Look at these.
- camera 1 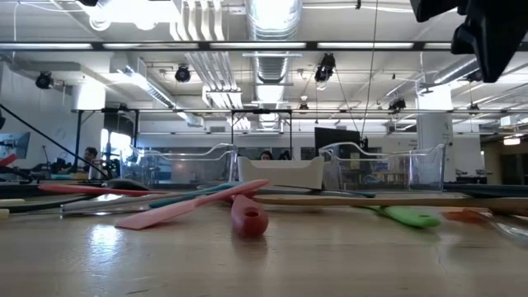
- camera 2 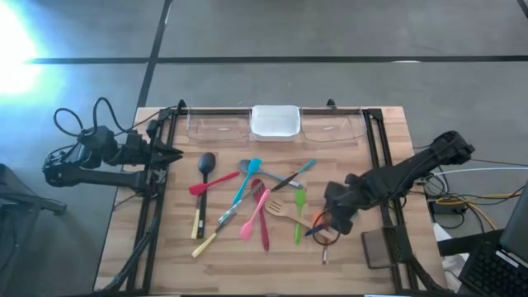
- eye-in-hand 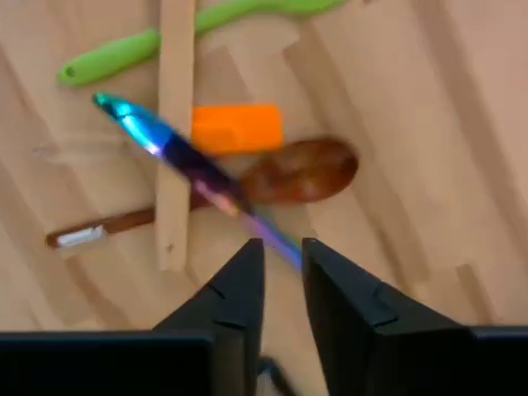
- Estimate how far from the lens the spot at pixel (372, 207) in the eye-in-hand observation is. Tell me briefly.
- Maybe 23.9 centimetres.
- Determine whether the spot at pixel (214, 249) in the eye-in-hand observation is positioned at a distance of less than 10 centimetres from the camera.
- no
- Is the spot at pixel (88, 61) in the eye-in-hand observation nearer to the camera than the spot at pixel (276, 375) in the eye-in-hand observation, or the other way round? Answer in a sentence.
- The spot at pixel (88, 61) in the eye-in-hand observation is closest.
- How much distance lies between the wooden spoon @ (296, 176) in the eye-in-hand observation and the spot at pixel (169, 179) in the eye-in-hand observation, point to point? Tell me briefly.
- About 8.6 centimetres.
